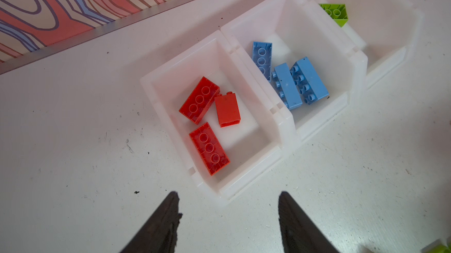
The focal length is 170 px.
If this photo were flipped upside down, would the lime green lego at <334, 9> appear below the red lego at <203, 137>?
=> yes
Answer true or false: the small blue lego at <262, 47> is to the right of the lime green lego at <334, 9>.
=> false
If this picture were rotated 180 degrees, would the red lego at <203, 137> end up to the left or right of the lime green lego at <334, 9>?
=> right
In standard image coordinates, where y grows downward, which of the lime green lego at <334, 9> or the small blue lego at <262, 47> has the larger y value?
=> the small blue lego
